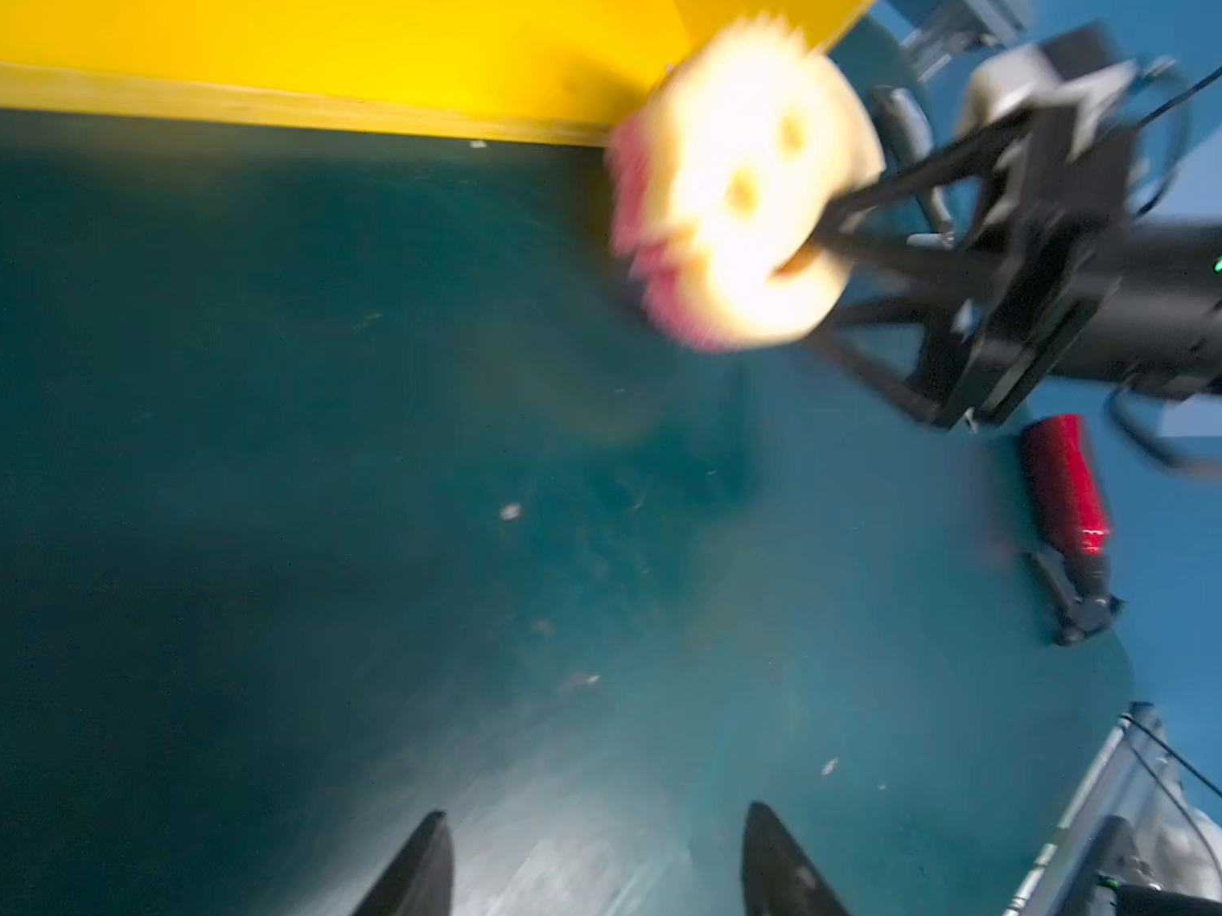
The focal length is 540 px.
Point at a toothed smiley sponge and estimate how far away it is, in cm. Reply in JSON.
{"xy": [750, 139], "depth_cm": 18.7}
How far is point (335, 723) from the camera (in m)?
0.14
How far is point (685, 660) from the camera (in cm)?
21.6
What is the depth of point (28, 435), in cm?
12.2
